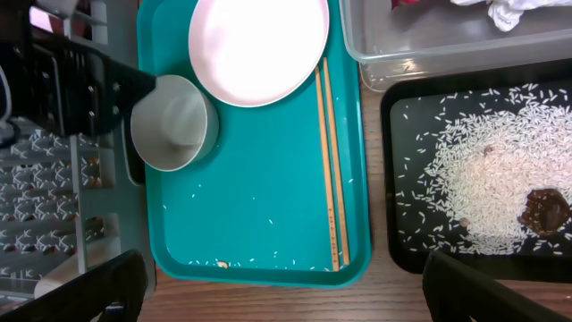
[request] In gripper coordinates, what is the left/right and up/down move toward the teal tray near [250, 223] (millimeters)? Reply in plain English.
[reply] The alignment correction needed for the teal tray near [250, 223] in the tool frame is 44 millimeters to the left and 158 millimeters down.
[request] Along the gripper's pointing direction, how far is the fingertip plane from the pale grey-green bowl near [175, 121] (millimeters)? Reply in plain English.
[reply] The pale grey-green bowl near [175, 121] lies ahead of the gripper tips, along the gripper axis, by 323 millimeters.
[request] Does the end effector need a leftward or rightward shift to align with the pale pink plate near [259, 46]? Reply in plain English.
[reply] With the gripper as reference, the pale pink plate near [259, 46] sits to the left.
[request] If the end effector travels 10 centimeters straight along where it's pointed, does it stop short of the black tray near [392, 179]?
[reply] yes
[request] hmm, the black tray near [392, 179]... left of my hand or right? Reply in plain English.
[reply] Relative to the gripper, the black tray near [392, 179] is on the right.
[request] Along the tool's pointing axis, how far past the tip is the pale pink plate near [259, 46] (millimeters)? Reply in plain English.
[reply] The forward distance from the fingertips along the gripper's axis to the pale pink plate near [259, 46] is 321 millimeters.
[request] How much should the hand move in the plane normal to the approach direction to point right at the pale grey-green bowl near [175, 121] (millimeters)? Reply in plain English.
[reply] To line the gripper up with the pale grey-green bowl near [175, 121] in its own frame, it should move 155 millimeters to the left and 49 millimeters down.
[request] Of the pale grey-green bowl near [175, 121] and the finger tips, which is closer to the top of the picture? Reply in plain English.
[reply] The pale grey-green bowl near [175, 121] is closer to the top edge than the finger tips.
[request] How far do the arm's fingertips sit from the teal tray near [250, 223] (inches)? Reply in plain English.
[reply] Measured from the fingertips, the teal tray near [250, 223] is 11.2 inches away.
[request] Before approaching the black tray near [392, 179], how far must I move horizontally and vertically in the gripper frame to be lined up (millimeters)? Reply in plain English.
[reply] To line the gripper up with the black tray near [392, 179] in its own frame, it should move 118 millimeters to the right and 80 millimeters down.
